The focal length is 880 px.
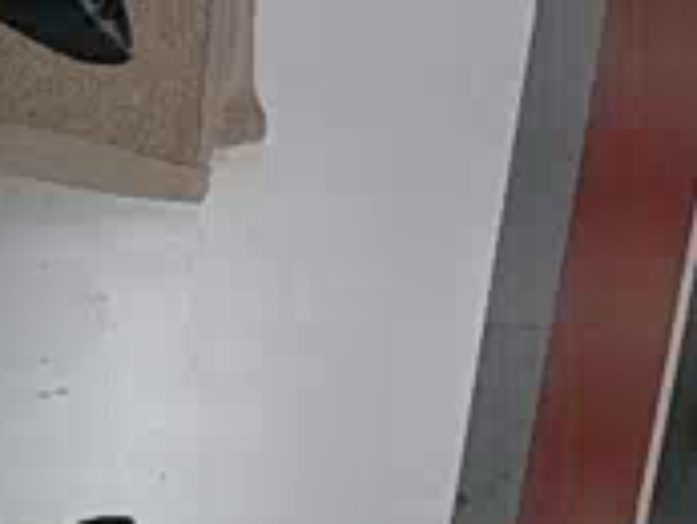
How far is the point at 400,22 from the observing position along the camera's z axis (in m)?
0.429

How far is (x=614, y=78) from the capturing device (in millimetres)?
2230

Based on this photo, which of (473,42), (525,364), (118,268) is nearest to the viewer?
(118,268)

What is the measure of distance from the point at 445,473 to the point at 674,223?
2375 mm

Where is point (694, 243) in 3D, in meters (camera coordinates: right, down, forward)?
(1.162, -0.062, 2.802)

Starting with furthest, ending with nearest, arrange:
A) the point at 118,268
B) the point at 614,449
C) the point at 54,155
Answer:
the point at 614,449
the point at 118,268
the point at 54,155

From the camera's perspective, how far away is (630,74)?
230.1 centimetres

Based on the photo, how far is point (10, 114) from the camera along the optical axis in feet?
0.979

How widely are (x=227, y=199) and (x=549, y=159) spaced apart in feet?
5.865

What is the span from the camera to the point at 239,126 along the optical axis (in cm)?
36.2

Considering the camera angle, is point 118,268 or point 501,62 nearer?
point 118,268

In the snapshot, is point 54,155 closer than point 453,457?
Yes

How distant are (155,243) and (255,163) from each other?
0.188 ft

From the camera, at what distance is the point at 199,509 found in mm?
392

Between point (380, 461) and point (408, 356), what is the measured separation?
5.9cm

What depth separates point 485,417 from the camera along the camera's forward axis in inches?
80.80

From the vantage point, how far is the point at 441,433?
513 mm

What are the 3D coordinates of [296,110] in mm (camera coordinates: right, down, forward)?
(-21, -66, 392)

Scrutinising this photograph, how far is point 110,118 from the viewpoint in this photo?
0.325 m

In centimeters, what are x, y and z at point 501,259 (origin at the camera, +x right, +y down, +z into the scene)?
(35.5, -0.4, 198.2)

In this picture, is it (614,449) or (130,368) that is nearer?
(130,368)

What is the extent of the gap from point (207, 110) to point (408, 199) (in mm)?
139

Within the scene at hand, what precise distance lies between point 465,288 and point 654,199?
7.249 ft
